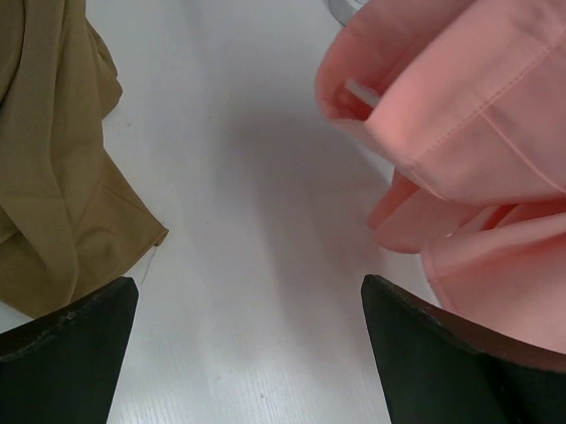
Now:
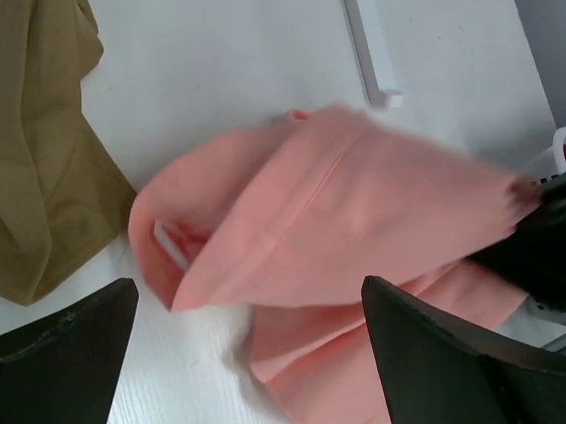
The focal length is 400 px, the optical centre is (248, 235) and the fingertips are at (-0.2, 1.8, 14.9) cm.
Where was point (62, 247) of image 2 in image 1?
[88, 272]
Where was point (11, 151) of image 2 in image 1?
[42, 186]
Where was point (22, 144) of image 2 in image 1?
[52, 179]
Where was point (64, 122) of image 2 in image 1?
[89, 158]
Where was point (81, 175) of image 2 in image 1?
[105, 205]
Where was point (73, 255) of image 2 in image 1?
[99, 279]
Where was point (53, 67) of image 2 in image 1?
[77, 110]
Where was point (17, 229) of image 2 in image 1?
[47, 256]
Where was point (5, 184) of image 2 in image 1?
[37, 215]
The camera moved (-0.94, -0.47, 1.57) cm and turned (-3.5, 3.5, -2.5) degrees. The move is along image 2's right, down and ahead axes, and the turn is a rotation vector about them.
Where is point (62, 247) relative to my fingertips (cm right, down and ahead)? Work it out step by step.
Same point in image 1: (88, 272)
Lens distortion: small
Corrected for the turn = (88, 272) rotated by (3.5, -3.5, 2.5) degrees = (59, 240)
Shift in y = 240 - 247 = -7 px, too small to triangulate
Depth: about 29.4 cm
Right of the camera = (x - centre x) * depth / focal length = (62 - 248) * 29.4 / 400 = -13.7 cm
Down from the camera = (y - centre y) * depth / focal length = (247 - 235) * 29.4 / 400 = 0.9 cm
From the fingertips = (right, down, depth) - fingertips = (-13.7, 0.9, 29.4) - (-0.2, 1.8, 14.9) = (-13.5, -0.9, 14.5) cm
Between the fingers? no
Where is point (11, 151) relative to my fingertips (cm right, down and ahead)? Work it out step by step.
Same point in image 1: (42, 186)
Lens distortion: small
Corrected for the turn = (42, 186) rotated by (3.5, -3.5, 2.5) degrees = (11, 149)
Shift in y = 149 - 151 = -2 px, too small to triangulate
Depth: about 23.4 cm
Right of the camera = (x - centre x) * depth / focal length = (11 - 248) * 23.4 / 400 = -13.9 cm
Down from the camera = (y - centre y) * depth / focal length = (151 - 235) * 23.4 / 400 = -4.9 cm
From the fingertips = (right, down, depth) - fingertips = (-13.9, -4.9, 23.4) - (-0.2, 1.8, 14.9) = (-13.7, -6.7, 8.5) cm
Between the fingers? no
